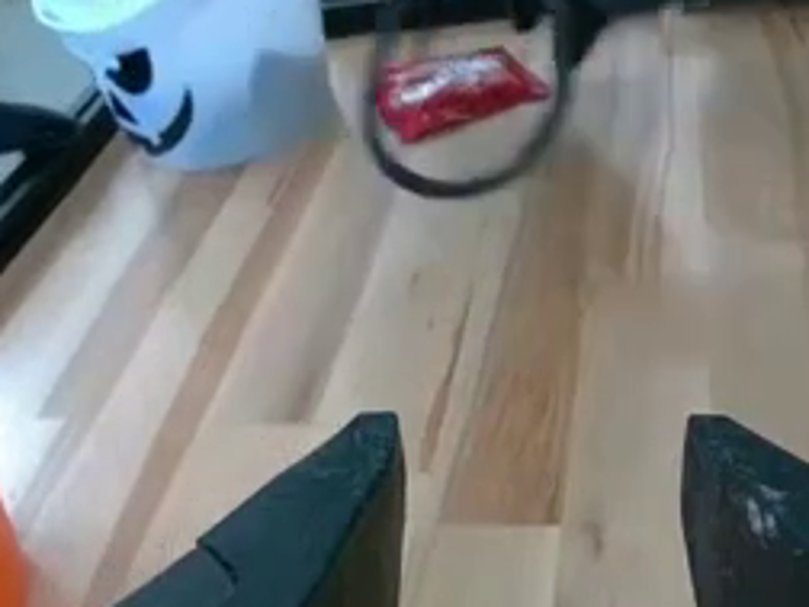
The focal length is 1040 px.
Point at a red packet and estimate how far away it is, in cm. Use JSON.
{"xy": [441, 91], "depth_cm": 52.9}
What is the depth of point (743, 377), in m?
0.34
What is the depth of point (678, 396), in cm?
33.9
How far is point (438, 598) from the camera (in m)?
0.29
